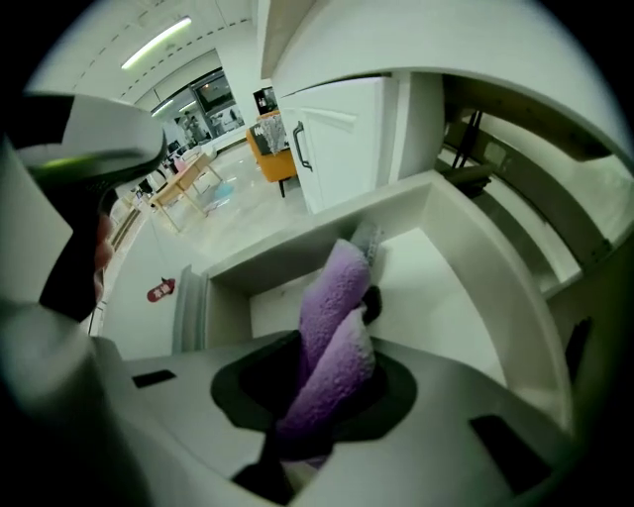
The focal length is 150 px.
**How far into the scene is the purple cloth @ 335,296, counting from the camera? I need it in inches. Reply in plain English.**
The estimated depth of the purple cloth @ 335,296 from the camera is 3.5 in.

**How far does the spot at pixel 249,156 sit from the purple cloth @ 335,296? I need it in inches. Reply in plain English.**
The segment joining the purple cloth @ 335,296 and the spot at pixel 249,156 has a length of 104.3 in.

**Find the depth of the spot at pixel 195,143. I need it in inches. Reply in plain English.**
The picture puts the spot at pixel 195,143 at a depth of 101.6 in.

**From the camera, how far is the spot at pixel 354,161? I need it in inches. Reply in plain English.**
Measured from the camera, the spot at pixel 354,161 is 5.5 in away.

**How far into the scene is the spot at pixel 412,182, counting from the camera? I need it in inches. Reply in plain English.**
The z-distance from the camera to the spot at pixel 412,182 is 4.0 in.

